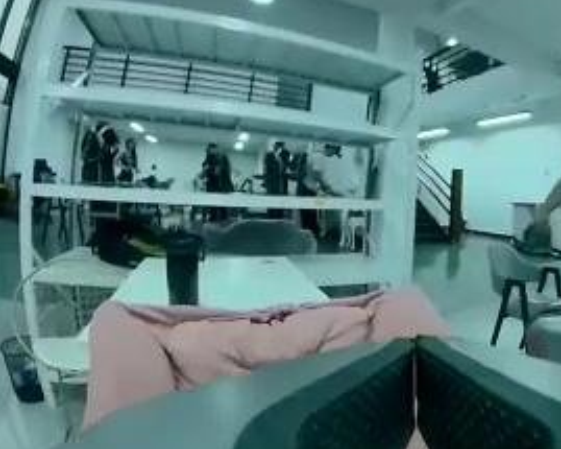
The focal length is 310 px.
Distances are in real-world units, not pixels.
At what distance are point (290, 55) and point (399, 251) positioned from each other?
4.813 ft

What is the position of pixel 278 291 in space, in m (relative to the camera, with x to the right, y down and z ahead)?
(-0.011, 0.211, 1.045)

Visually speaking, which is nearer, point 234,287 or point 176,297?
point 176,297

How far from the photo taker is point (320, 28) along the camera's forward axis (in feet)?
9.607

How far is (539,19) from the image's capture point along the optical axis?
1933mm

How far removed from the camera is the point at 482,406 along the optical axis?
6.2 cm

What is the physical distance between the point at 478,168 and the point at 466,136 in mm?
615

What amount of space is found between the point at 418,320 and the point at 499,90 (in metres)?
4.896

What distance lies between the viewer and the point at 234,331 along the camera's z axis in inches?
23.54

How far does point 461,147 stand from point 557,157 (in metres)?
1.715

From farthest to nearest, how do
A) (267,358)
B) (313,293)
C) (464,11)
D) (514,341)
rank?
1. (464,11)
2. (514,341)
3. (313,293)
4. (267,358)

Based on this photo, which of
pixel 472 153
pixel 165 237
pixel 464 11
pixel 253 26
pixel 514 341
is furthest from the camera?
pixel 472 153

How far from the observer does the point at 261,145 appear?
2.282m

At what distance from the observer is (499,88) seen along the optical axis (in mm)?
3685

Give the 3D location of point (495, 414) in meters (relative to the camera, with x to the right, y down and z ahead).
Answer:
(0.044, 0.047, 0.057)

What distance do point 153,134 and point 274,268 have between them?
1.403 metres

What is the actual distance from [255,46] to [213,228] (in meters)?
1.116

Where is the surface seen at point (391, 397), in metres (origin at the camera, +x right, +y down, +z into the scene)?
(0.030, 0.056, 0.091)

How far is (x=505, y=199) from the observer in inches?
166.45

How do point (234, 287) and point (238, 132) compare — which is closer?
point (234, 287)

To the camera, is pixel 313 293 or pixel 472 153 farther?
pixel 472 153

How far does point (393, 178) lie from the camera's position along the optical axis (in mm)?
2108

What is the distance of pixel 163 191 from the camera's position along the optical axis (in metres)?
1.543
